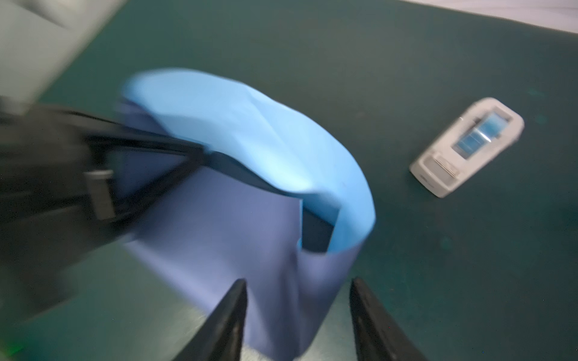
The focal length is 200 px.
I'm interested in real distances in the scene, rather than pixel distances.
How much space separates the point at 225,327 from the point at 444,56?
0.438 meters

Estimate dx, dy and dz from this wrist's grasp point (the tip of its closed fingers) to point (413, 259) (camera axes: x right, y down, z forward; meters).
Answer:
(0.139, 0.045, 0.147)

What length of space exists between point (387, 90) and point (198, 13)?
0.424 meters

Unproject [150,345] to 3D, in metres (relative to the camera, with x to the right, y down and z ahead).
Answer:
(-0.176, 0.192, 0.241)

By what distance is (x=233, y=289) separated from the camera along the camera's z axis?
8.3 cm

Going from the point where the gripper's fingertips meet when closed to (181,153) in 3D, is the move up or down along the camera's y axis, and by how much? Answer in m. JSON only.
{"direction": "up", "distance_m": 0.065}

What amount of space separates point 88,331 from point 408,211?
426 millimetres

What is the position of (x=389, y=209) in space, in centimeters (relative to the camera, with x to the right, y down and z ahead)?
(11.9, 4.3, 26.2)

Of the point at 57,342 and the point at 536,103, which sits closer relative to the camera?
the point at 57,342

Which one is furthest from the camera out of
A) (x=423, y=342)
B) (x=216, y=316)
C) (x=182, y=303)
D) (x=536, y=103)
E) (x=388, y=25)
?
(x=388, y=25)

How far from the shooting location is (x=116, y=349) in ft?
0.801

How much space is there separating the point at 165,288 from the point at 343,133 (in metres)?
0.312

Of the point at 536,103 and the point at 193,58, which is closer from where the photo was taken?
the point at 536,103

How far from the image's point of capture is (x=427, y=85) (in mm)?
317

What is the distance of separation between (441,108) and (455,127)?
0.067 metres

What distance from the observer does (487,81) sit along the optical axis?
1.011ft

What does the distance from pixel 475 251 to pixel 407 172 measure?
0.368ft

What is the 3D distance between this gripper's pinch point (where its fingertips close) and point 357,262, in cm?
17.6

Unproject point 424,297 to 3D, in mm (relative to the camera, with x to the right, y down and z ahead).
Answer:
(142, 130, 227)

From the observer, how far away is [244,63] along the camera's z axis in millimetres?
373

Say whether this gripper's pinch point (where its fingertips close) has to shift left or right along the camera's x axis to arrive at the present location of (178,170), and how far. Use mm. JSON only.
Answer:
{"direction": "left", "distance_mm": 89}

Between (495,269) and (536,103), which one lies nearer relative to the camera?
(495,269)

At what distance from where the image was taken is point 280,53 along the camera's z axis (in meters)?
0.372

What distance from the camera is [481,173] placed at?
0.868 ft

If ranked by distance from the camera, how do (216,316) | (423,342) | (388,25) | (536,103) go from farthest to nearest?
(388,25) > (536,103) > (423,342) > (216,316)

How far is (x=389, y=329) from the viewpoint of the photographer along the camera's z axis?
6.3 cm

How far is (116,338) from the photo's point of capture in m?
0.248
